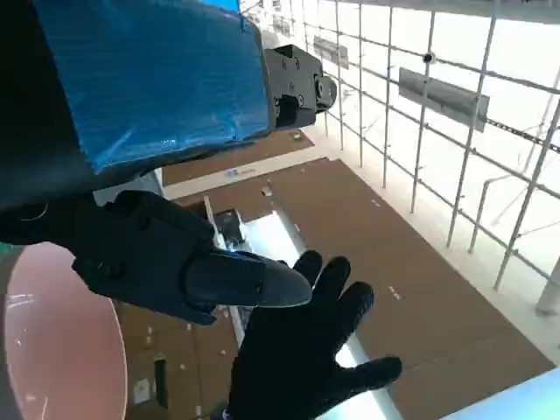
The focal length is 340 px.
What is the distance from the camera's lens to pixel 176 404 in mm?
1883

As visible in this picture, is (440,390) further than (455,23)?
No

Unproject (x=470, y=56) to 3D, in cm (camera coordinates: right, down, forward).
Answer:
(146.4, -119.1, 259.6)

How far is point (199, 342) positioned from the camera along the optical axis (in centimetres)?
216.4

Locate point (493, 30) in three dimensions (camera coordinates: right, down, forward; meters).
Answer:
(1.499, -1.268, 2.365)

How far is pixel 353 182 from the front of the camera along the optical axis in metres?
3.447

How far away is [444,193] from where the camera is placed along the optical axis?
3.125 metres

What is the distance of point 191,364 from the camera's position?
205.6 centimetres

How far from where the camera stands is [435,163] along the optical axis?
10.391 feet

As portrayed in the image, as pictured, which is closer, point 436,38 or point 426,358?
point 426,358

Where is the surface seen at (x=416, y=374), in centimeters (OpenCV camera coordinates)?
(77.4, 91.2, 191.9)

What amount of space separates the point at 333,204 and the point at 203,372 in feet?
6.004

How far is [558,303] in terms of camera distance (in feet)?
6.856

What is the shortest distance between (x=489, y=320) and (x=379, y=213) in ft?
3.958

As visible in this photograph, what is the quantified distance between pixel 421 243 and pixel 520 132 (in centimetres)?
103.3

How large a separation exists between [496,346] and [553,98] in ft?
5.199

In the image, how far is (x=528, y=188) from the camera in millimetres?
2393

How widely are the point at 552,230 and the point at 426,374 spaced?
1354 millimetres

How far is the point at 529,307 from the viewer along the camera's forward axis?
7.366ft

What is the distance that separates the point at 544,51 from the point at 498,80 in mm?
337

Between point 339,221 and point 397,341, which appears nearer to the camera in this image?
point 397,341
